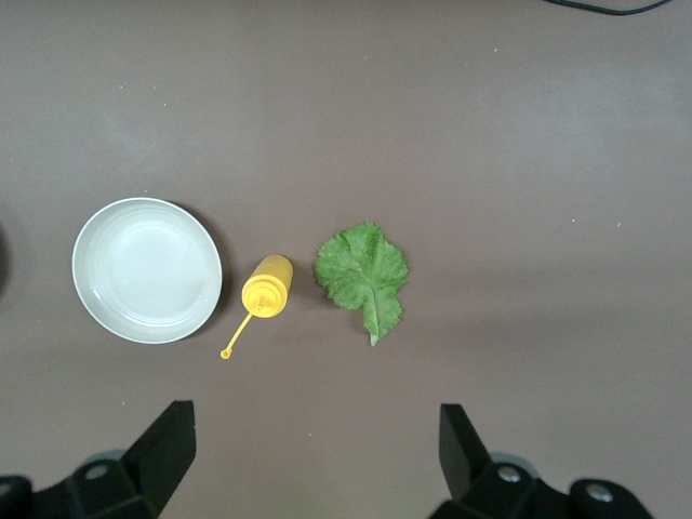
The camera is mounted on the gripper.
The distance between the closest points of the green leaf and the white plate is 0.124 metres.
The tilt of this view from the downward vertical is 10 degrees.
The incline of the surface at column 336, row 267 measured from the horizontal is 6 degrees.
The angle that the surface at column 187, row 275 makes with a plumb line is 87 degrees.
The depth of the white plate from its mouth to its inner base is 0.018 metres.
